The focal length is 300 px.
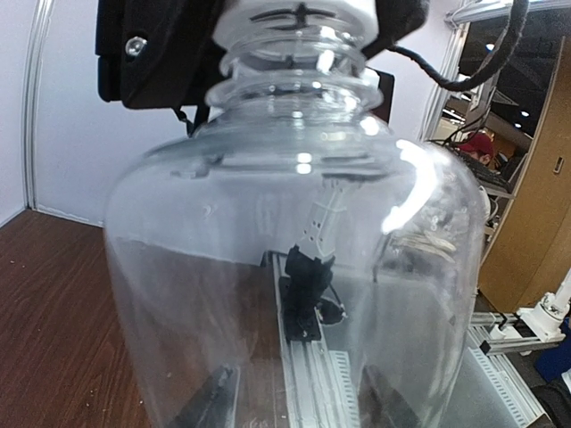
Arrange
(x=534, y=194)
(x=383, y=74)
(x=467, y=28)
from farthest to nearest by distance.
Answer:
1. (x=534, y=194)
2. (x=467, y=28)
3. (x=383, y=74)

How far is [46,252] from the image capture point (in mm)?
494

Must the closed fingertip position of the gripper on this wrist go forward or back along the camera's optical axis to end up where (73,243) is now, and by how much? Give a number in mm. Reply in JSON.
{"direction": "forward", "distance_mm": 459}

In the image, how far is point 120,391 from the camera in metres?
0.32

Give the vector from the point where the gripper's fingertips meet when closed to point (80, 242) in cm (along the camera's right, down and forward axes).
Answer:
(-48.5, -0.9, 47.4)

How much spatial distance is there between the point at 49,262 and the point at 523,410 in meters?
1.03

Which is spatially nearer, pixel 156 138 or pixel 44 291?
pixel 44 291

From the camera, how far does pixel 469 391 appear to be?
0.46 meters

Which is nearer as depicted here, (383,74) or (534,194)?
(383,74)

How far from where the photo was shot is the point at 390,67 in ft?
2.01

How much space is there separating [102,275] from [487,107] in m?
0.89

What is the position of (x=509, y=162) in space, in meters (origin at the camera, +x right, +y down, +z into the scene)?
(2.293, -0.637, 2.568)

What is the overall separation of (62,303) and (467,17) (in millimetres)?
1006

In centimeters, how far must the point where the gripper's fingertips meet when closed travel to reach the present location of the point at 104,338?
43.6

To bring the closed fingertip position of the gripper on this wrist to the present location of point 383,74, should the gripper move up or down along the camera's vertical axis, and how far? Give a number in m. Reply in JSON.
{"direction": "up", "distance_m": 0.257}

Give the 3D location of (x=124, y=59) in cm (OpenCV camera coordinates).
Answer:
(-5.3, -5.2, 7.5)

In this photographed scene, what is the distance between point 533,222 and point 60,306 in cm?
304.0

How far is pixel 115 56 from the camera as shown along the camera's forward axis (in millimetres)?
89

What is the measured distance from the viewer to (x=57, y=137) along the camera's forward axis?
1.940 feet

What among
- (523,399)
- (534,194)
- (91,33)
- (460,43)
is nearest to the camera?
(523,399)

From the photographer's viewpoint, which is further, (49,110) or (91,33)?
(49,110)

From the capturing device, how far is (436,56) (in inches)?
23.82

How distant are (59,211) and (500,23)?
1.17 metres

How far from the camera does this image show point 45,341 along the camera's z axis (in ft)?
1.08

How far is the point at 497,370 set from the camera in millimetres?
527

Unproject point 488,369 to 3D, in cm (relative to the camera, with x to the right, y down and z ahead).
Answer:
(44.3, 33.3, 52.7)

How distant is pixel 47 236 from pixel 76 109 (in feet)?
1.04
